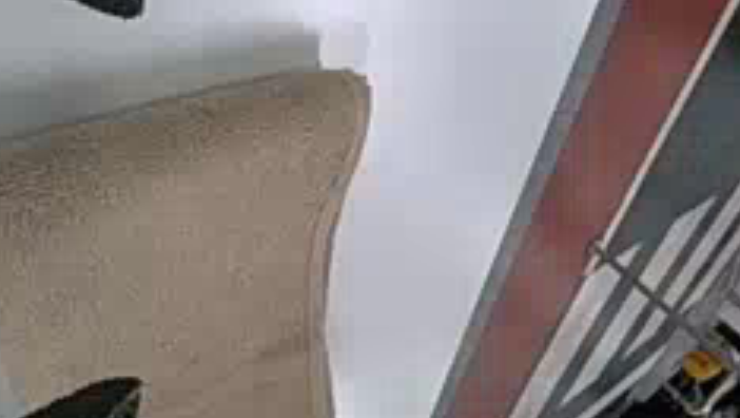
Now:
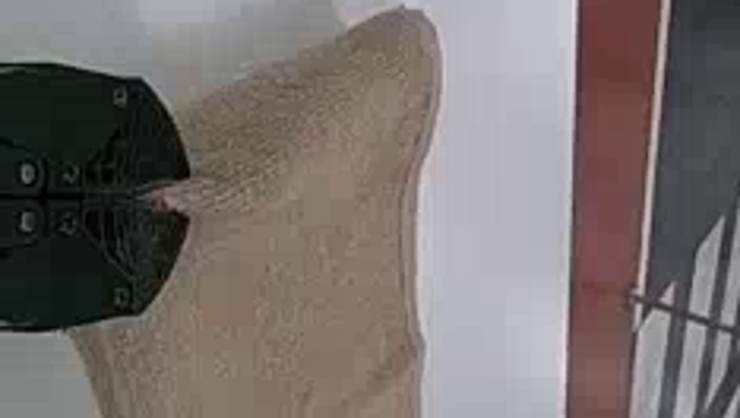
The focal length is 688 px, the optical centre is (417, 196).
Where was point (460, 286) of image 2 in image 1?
[359, 329]
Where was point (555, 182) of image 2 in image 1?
[476, 257]
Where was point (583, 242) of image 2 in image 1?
[566, 187]
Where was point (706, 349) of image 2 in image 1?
[647, 307]
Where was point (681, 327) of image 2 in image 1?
[627, 287]
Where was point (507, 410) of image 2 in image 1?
[378, 404]
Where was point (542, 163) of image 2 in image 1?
[468, 245]
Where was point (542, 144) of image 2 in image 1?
[472, 233]
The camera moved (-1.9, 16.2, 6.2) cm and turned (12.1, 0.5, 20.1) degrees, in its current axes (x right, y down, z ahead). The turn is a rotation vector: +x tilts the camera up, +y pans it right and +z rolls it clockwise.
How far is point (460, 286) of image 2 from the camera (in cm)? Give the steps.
In image 1: (359, 329)
Lens distortion: small
Without the rotation = (359, 329) rotated by (-12.1, -0.5, -20.1) degrees = (428, 500)
Disparity in y = 500 - 286 = 214 px
Pixels from centre = 500 - 196 = 304 px
Depth = (focal length × move down - pixels from centre × move ahead) / disparity = (688 × 16.2 - 304 × 6.2) / 214 = (11145.6 - 1884.8) / 214 = 9260.8 / 214 = 43.3 cm
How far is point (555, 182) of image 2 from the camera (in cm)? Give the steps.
In image 1: (476, 257)
Lens distortion: small
Without the rotation = (476, 257) rotated by (-12.1, -0.5, -20.1) degrees = (516, 381)
Disparity in y = 381 - 182 = 199 px
Pixels from centre = 381 - 196 = 185 px
Depth = (focal length × move down - pixels from centre × move ahead) / disparity = (688 × 16.2 - 185 × 6.2) / 199 = (11145.6 - 1147) / 199 = 9998.6 / 199 = 50.2 cm
